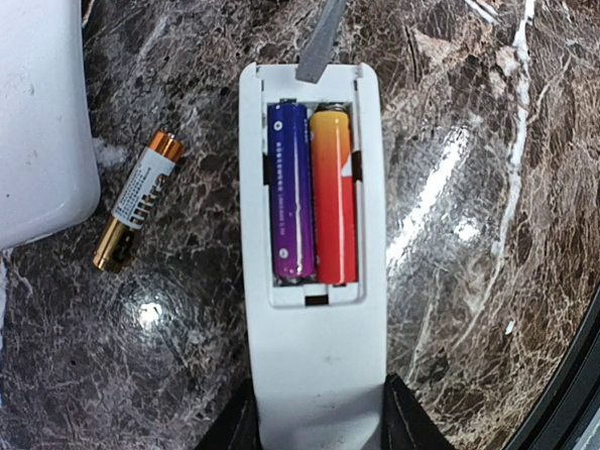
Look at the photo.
Forward distance along the gripper's axis, fingertips to the battery at (335, 208)? Tell me briefly. Answer: Something like 13 mm.
Identify whether the end effector should move up or down in the wrist image to point at the battery at (335, 208). Tell me briefly. Answer: Up in the wrist-cam view.
